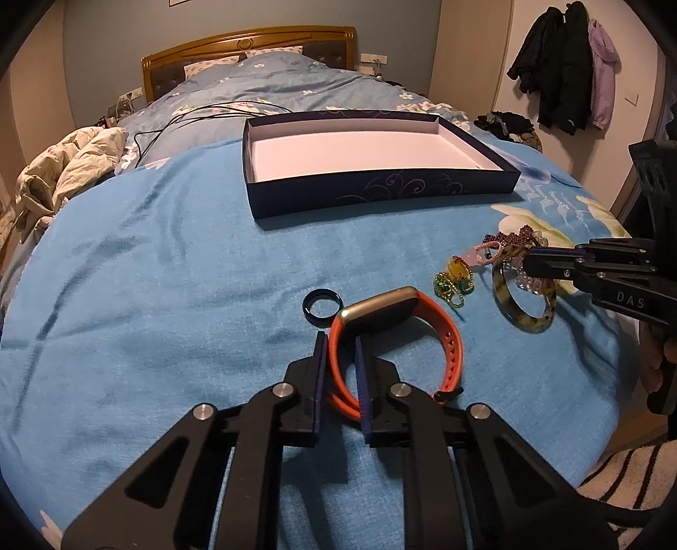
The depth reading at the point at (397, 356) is 13cm.
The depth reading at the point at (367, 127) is 33cm.
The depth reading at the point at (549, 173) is 32cm.
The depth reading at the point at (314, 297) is 15cm.
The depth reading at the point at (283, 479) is 8cm.
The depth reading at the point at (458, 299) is 15cm.
